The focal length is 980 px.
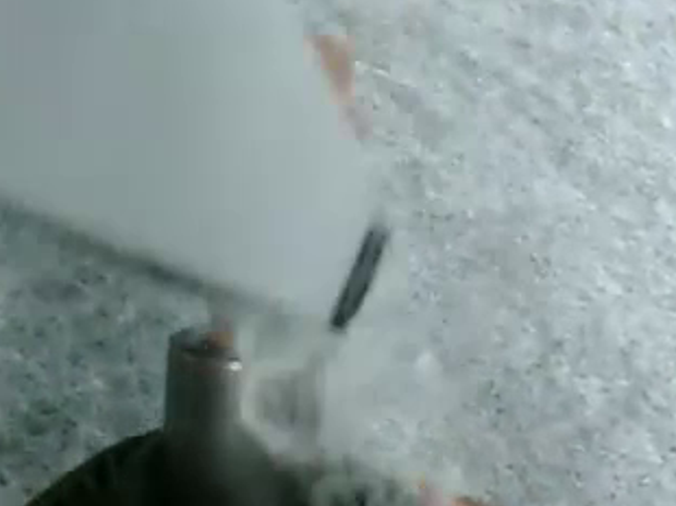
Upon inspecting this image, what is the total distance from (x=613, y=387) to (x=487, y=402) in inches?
1.42

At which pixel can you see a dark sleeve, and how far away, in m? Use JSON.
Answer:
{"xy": [203, 391], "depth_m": 0.102}

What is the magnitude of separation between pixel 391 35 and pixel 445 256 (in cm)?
8.0

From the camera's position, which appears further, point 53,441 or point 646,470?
point 646,470

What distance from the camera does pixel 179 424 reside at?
104 mm

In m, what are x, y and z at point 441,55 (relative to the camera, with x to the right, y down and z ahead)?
(0.030, -0.058, 0.294)

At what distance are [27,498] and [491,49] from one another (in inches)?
7.75

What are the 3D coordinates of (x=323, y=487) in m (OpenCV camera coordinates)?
(-0.002, 0.025, 0.106)

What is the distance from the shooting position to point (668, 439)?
234 mm

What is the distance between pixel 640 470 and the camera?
0.226m

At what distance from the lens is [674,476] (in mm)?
228

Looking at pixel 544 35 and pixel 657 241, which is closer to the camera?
pixel 657 241

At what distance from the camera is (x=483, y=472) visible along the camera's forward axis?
211mm

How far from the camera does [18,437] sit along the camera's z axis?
180mm

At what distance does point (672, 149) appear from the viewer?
305 millimetres

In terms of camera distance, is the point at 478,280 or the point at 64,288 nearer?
the point at 64,288

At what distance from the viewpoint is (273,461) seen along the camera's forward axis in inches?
4.08

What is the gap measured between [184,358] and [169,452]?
1.1 centimetres
